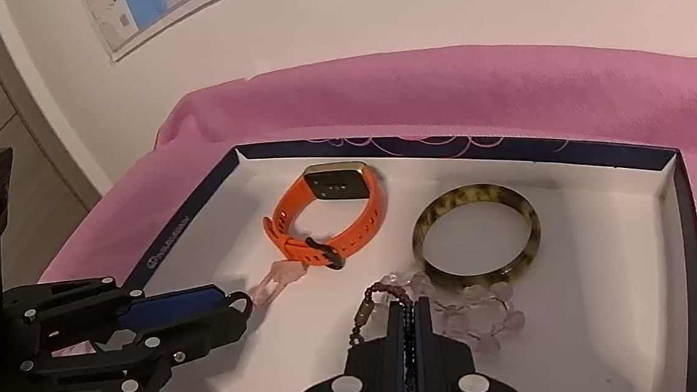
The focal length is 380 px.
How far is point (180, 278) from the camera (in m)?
0.22
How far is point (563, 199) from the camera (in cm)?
18.0
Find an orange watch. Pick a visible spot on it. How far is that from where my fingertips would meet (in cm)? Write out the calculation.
Where the fingertips would meet: at (408, 323), depth ~ 12.9 cm
Orange watch: at (332, 180), depth ~ 22.1 cm
Ahead = object depth - fingertip depth = 22.1 - 12.9 = 9.2 cm
Right of the fingertips ~ -4.4 cm
Down from the fingertips ~ -5.9 cm
Total distance = sqrt(ahead**2 + right**2 + down**2) = sqrt(9.2**2 + (-4.4)**2 + (-5.9)**2) = 11.8 cm
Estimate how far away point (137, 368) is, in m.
0.11
